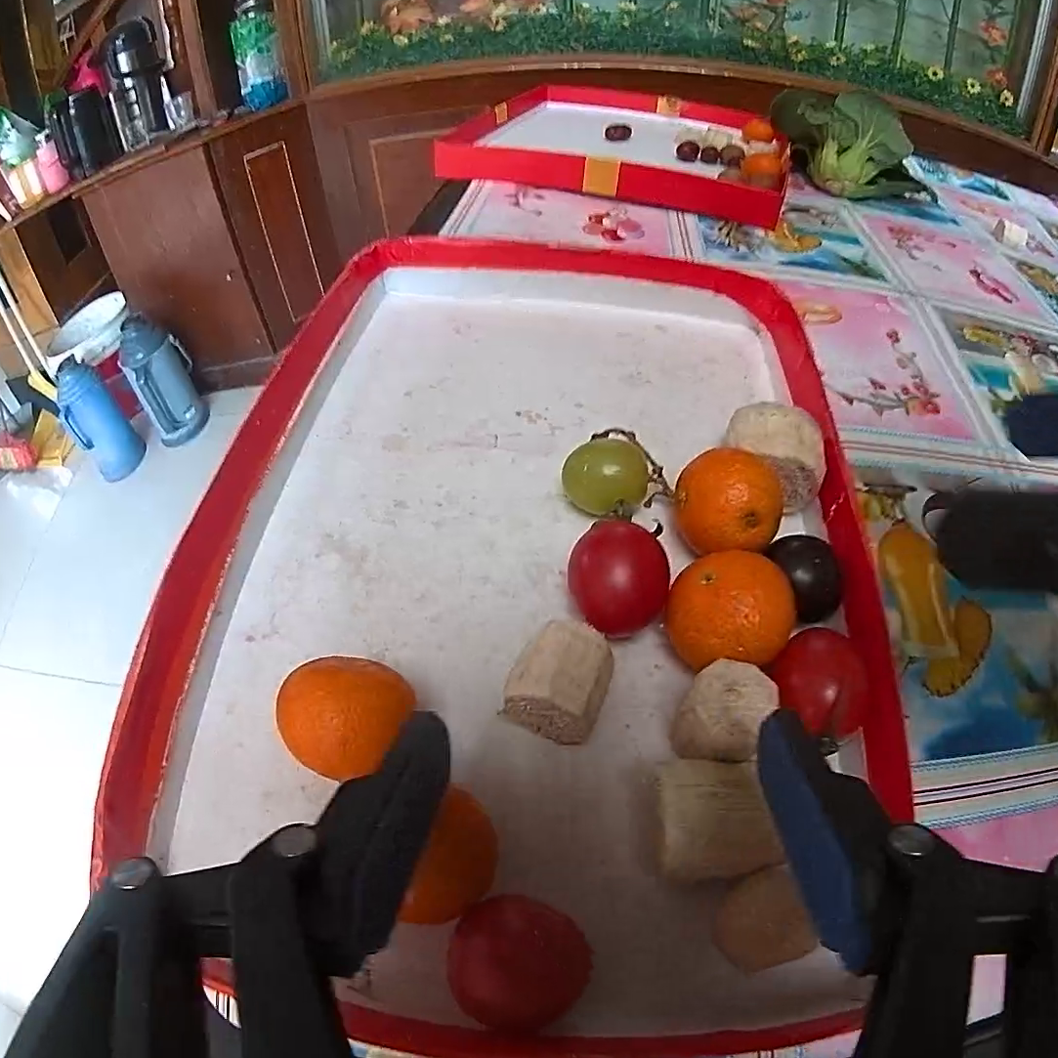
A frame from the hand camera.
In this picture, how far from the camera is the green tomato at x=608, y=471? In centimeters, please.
18.8 cm
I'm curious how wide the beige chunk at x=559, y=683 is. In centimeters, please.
2.4 cm
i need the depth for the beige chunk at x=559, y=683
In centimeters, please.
14.3 cm
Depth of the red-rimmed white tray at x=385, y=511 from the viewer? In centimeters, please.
19.5 cm
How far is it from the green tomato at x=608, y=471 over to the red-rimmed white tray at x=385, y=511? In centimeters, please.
7.7 cm
